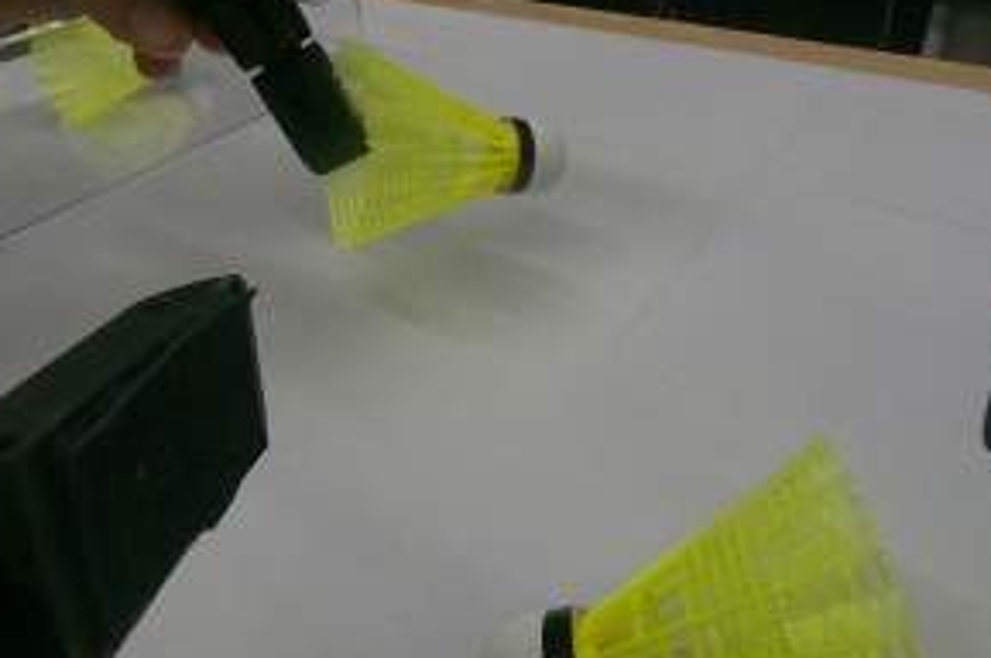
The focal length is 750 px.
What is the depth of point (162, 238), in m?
0.308
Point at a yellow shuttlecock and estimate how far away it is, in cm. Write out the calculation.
Location: (454, 152)
Edge pixels: (370, 145), (565, 156)
Span in pixels = sqrt((565 - 370)^2 + (156 - 145)^2) = 195 px
Physical span ≈ 6.7 cm
Distance from the camera = focal length * physical span / span in pixels = 750 * 6.7 / 195 = 25.8 cm
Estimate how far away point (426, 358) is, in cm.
24.2
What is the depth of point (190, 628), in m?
0.170
